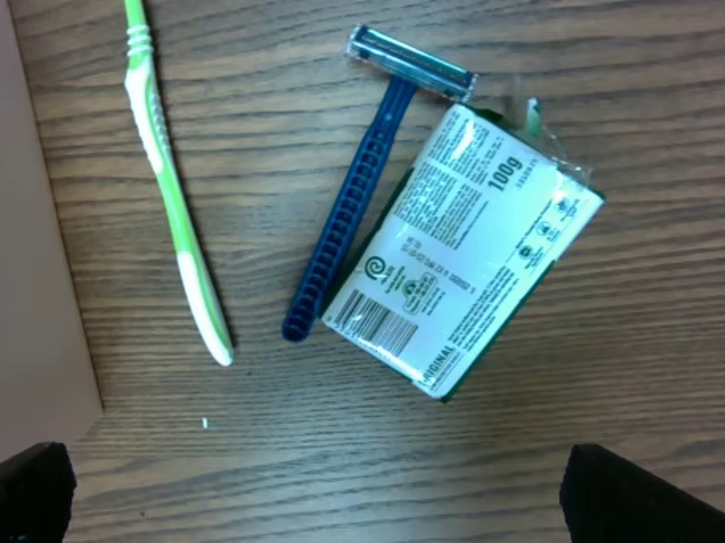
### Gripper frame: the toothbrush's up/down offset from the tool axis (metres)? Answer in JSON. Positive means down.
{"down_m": -0.060}

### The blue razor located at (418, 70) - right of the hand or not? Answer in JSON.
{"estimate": true}

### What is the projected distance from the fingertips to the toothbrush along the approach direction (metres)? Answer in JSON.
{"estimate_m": 0.127}

